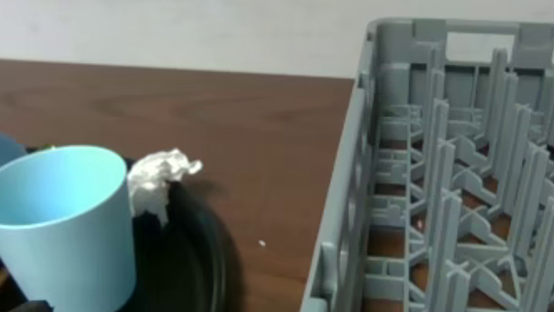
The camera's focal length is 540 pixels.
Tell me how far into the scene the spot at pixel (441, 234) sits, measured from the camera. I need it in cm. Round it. 27
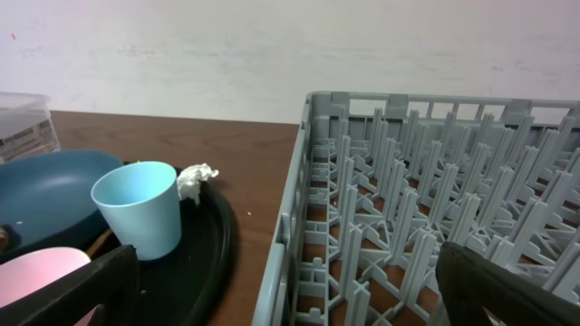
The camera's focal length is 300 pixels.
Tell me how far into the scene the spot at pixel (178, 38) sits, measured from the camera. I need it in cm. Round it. 58
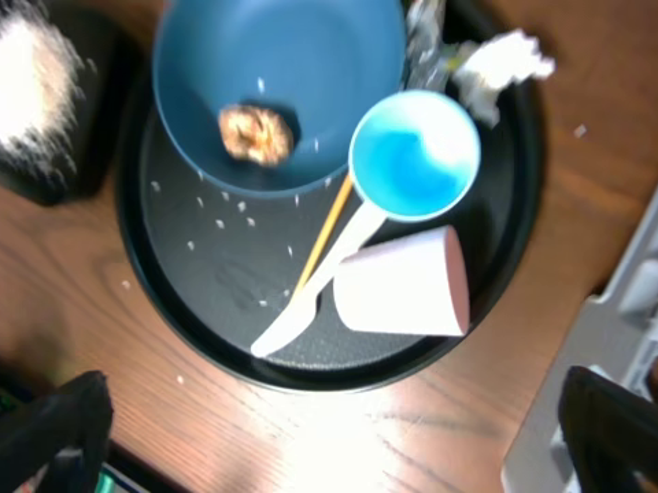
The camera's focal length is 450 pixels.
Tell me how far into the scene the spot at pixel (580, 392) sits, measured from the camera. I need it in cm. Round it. 8
